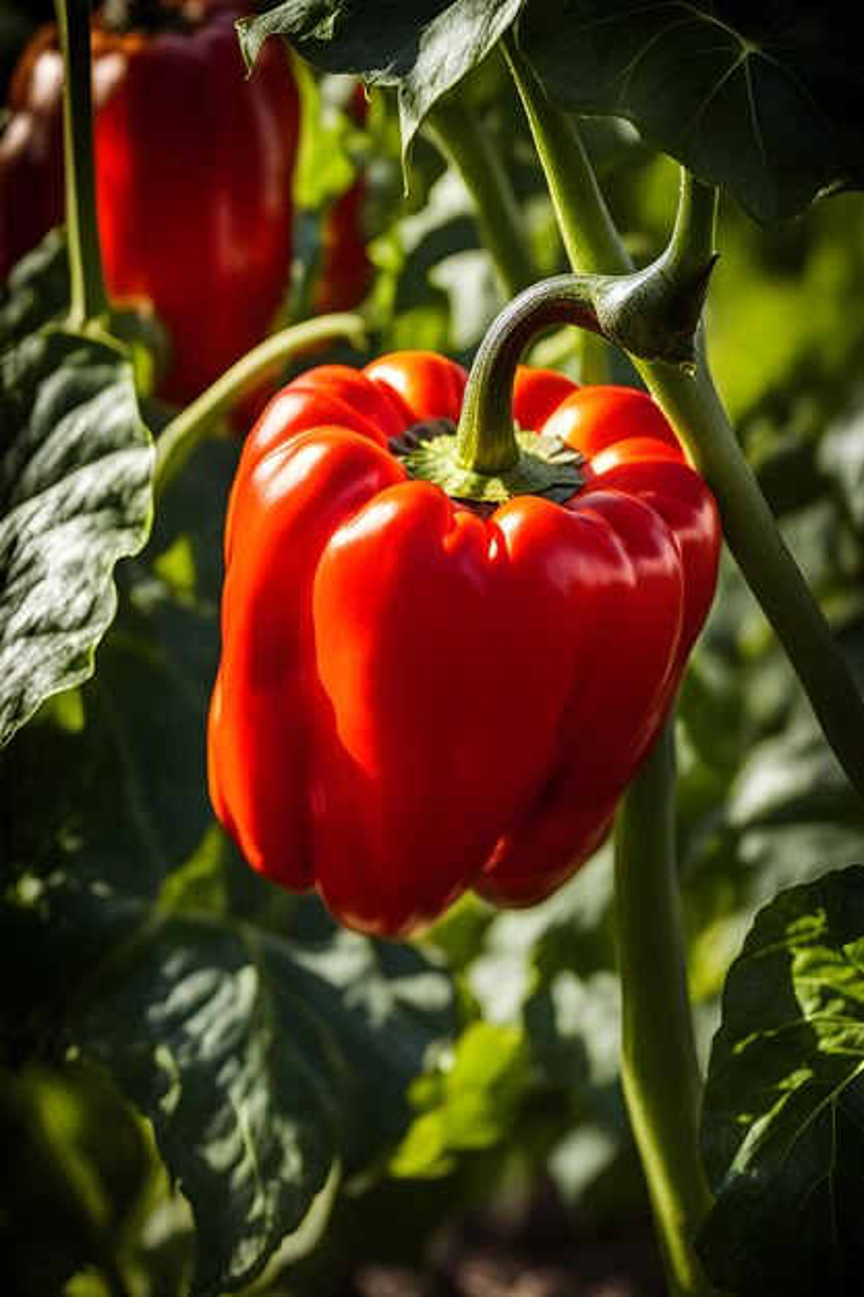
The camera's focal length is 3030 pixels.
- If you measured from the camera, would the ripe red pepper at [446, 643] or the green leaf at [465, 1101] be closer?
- Checking the ripe red pepper at [446, 643] against the green leaf at [465, 1101], the one with less depth is the ripe red pepper.
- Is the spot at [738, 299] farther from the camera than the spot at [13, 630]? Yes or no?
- Yes.
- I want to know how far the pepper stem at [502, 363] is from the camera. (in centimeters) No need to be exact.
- The pepper stem at [502, 363] appears at a camera distance of 50 cm.
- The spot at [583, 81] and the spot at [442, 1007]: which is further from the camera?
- Of the spot at [583, 81] and the spot at [442, 1007], the camera is farther from the spot at [442, 1007].
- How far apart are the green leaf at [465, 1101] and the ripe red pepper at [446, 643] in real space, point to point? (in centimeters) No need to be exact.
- The segment joining the green leaf at [465, 1101] and the ripe red pepper at [446, 643] has a length of 23 cm.
